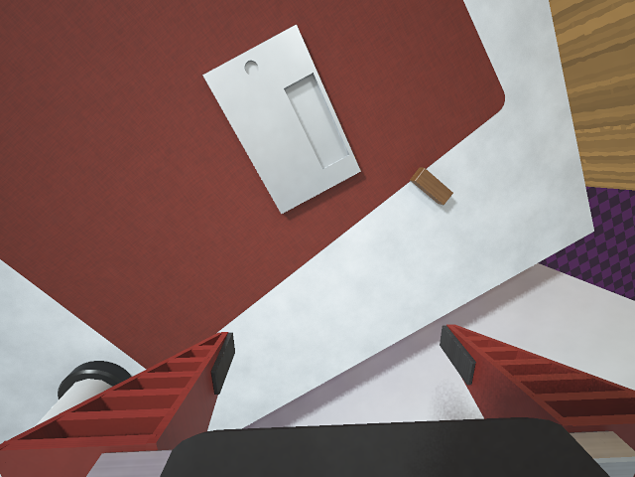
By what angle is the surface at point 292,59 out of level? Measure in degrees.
0 deg
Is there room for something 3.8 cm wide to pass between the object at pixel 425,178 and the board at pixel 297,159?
yep
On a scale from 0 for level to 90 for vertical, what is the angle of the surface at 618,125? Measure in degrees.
90 deg
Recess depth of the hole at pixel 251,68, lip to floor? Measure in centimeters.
0.4 cm
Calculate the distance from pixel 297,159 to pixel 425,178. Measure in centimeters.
17.3 cm
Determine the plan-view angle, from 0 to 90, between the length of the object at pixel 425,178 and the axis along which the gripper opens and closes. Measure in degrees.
37 deg
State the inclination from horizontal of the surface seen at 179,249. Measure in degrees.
0 deg
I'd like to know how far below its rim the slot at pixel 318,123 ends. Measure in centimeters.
1.0 cm
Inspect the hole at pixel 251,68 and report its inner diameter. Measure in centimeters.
1.5 cm
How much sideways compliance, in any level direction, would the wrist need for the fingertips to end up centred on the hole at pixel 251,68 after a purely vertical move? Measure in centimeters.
17.5 cm
